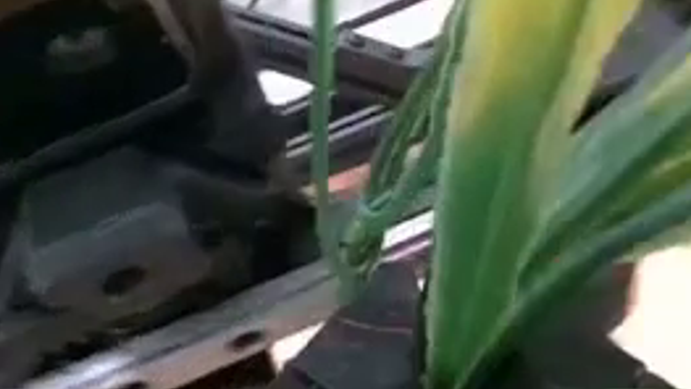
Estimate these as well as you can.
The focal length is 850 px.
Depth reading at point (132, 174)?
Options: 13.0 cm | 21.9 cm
13.0 cm
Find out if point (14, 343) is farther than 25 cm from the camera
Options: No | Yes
No
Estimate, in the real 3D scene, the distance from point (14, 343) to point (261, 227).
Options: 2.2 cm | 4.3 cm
4.3 cm
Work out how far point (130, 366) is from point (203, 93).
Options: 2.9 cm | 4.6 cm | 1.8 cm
4.6 cm
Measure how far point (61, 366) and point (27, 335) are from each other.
0.9 cm
